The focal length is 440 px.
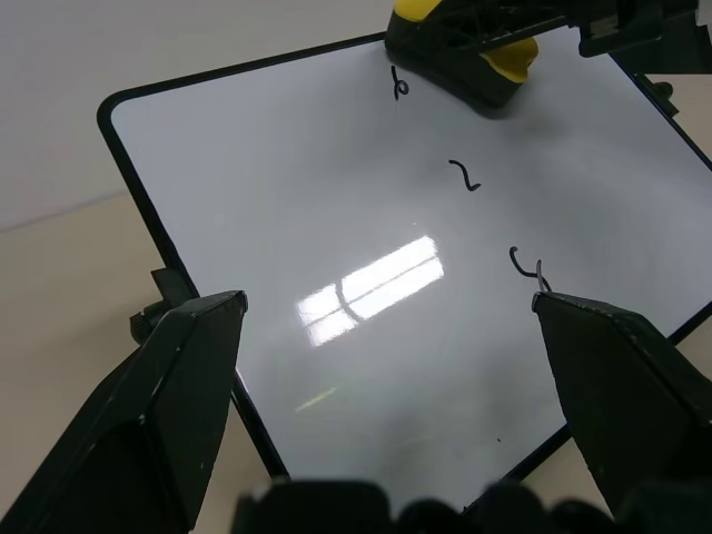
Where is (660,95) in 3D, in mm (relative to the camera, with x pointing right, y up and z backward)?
(177, 104, -248)

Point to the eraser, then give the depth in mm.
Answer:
(488, 57), 194 mm

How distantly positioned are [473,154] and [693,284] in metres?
0.12

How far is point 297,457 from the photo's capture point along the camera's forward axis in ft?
0.45

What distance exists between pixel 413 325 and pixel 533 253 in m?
0.07

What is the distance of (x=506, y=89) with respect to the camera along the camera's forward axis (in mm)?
202

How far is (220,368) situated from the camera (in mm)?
86

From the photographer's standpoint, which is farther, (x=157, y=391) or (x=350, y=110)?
(x=350, y=110)

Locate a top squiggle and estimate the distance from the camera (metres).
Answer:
[396,82], 0.204 metres

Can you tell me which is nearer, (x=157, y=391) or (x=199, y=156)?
(x=157, y=391)

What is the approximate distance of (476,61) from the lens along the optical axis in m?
0.20

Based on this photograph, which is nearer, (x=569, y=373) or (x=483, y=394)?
(x=569, y=373)

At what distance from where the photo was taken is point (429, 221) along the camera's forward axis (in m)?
0.18

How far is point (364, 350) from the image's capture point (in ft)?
0.51

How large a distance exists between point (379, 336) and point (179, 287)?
7.0cm

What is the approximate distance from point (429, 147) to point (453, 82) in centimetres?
3.9

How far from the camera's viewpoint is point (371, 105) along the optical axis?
0.20 meters

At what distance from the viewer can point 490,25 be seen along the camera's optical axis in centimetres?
17.8

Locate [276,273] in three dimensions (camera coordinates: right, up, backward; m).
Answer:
(-0.029, 0.000, -0.158)
